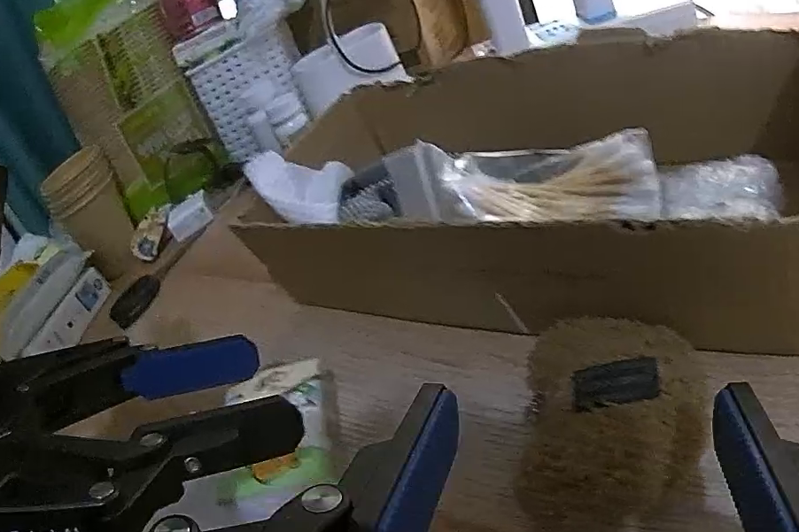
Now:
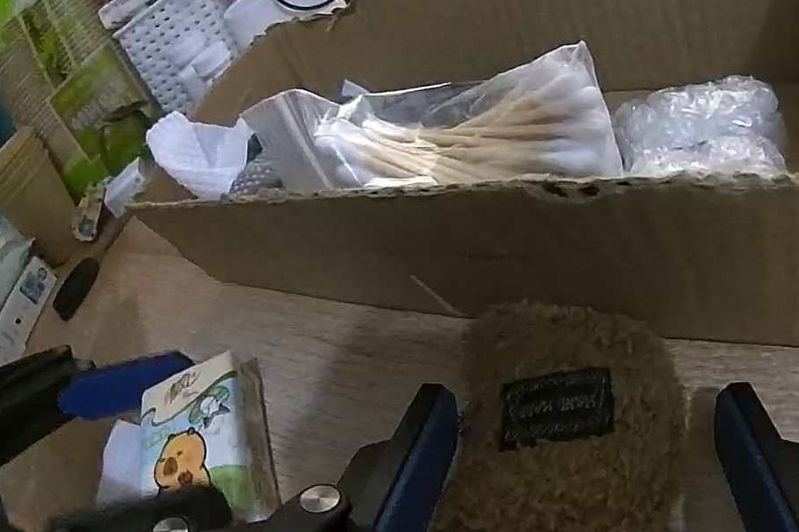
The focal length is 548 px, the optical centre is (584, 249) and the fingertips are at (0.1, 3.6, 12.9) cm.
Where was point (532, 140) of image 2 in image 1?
[601, 196]
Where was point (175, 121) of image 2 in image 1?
[272, 159]
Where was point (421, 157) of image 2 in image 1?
[517, 203]
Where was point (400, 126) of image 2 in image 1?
[499, 180]
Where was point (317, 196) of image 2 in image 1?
[433, 225]
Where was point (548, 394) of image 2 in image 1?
[611, 375]
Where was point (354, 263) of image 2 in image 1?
[448, 283]
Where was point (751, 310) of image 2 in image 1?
[753, 322]
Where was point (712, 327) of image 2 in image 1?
[726, 338]
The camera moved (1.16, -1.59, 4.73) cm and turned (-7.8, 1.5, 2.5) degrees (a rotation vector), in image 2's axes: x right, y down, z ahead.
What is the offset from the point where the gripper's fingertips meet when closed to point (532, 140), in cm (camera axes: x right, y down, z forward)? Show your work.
Same point in image 1: (601, 196)
Lens distortion: small
Without the rotation = (601, 196) rotated by (7.8, -1.5, -2.5) degrees = (583, 119)
Shift in x = 583 - 532 = 51 px
Pixels from centre = 583 - 584 = -1 px
Depth = (focal length * move right - pixels from centre * move ahead) / shift = (548 * 1.16 - (-1) * 4.73) / 51 = (635.68 - (-4.73)) / 51 = 640.41 / 51 = 12.6 cm
Right of the camera = (x - centre x) * depth / focal length = (532 - 584) * 12.6 / 548 = -1.2 cm
Down from the camera = (y - centre y) * depth / focal length = (140 - 249) * 12.6 / 548 = -2.5 cm
Offset = (right, down, depth) - fingertips = (-1.2, -2.5, 12.6) - (0.1, 3.6, 12.9) = (-1.3, -6.1, -0.3) cm
Would closing now pinch that exact spot? no
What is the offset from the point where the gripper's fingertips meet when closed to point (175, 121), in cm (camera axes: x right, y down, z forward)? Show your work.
Same point in image 1: (272, 159)
Lens distortion: too large to triangulate
Depth by eye ~ 19.2 cm
Right of the camera ~ -18.5 cm
Down from the camera ~ -5.8 cm
Offset = (right, down, depth) - fingertips = (-18.5, -5.8, 19.2) - (0.1, 3.6, 12.9) = (-18.6, -9.4, 6.3) cm
Would closing now pinch that exact spot? no
